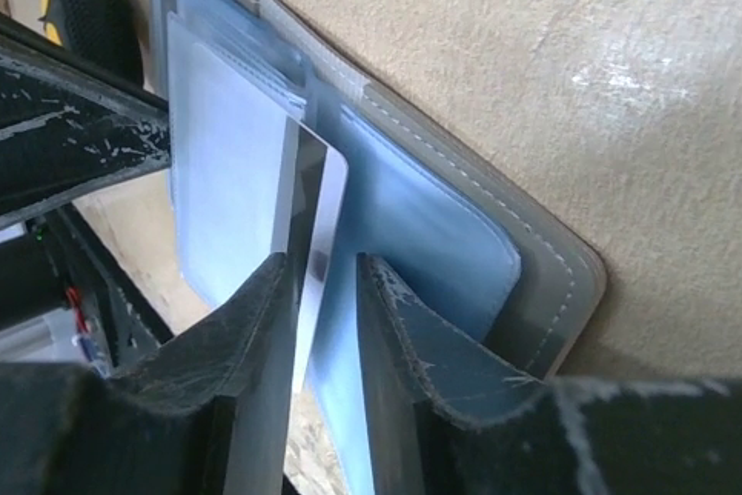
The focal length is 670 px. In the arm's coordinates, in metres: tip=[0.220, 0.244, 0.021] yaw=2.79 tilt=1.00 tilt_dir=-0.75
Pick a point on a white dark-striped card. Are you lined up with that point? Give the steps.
White dark-striped card: at (312, 192)
Going straight down, the gripper lands at: (338, 266)
Gap right in the picture ≈ -0.008 m
Gap up in the picture ≈ 0.016 m
Picture right, in the arm's axes = (cos(yaw), sin(yaw)) = (cos(2.79), sin(2.79)) = (-0.939, 0.344)
Picture up, in the arm's axes = (-sin(yaw), cos(yaw)) = (-0.344, -0.939)
Move = gap right × picture right + gap up × picture up = -0.008 × (-0.939, 0.344) + 0.016 × (-0.344, -0.939) = (0.002, -0.018) m
New position = tip + move = (0.220, 0.244) + (0.002, -0.018) = (0.222, 0.226) m
Length of the move = √(0.002² + (-0.018)²) = 0.018 m
Lined up (within 0.02 m)? 0.018 < 0.02, so yes
